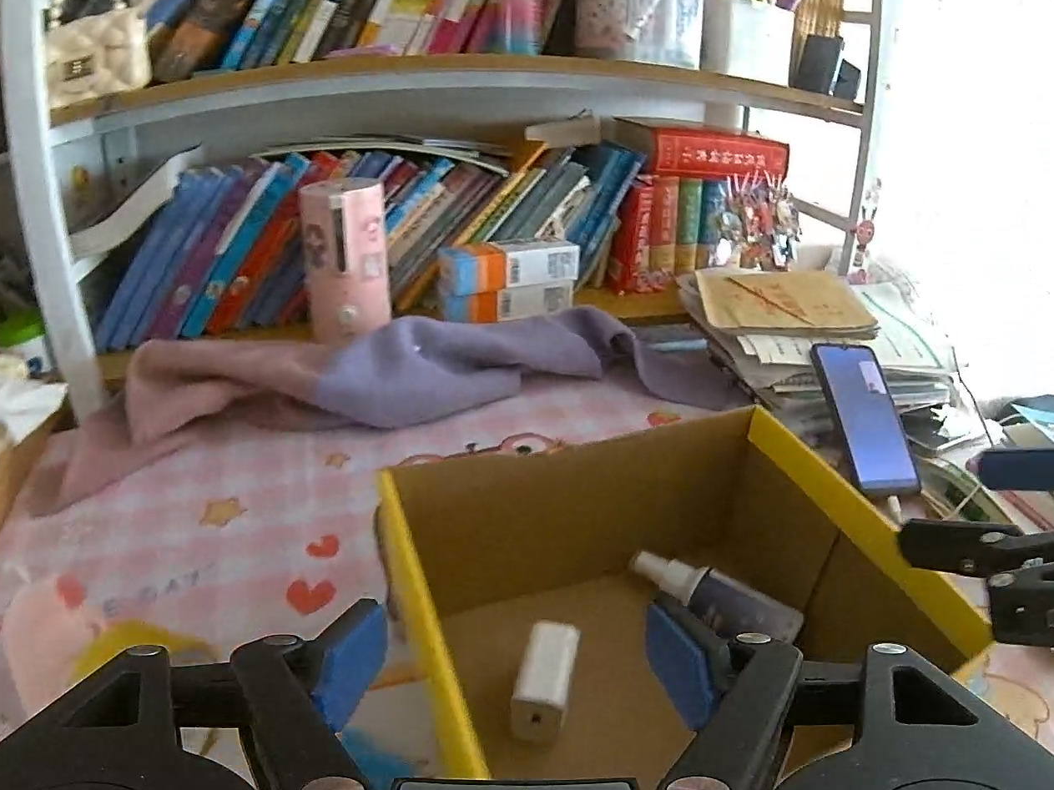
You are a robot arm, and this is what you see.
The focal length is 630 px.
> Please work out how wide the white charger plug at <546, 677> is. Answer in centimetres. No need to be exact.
about 3 centimetres
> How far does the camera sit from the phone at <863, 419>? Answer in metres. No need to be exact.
about 0.51 metres
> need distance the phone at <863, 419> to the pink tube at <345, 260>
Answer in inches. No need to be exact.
about 20 inches
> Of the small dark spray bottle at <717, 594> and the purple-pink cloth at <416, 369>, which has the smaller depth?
the small dark spray bottle
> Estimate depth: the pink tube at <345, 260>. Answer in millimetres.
about 560 millimetres
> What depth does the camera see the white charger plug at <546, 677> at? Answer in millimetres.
about 300 millimetres
